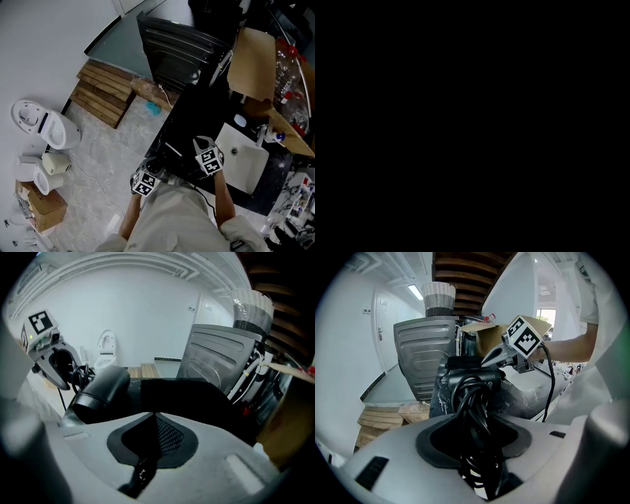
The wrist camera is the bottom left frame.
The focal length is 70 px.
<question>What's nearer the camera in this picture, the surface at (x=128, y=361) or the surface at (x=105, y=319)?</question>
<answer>the surface at (x=105, y=319)</answer>
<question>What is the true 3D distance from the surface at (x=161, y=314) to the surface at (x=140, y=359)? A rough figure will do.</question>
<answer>1.2 m</answer>
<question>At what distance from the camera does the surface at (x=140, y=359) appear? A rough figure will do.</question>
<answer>1.9 m</answer>
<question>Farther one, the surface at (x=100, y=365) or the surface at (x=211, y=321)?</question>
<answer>the surface at (x=211, y=321)</answer>
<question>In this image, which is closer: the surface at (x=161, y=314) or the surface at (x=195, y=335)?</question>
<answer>the surface at (x=195, y=335)</answer>
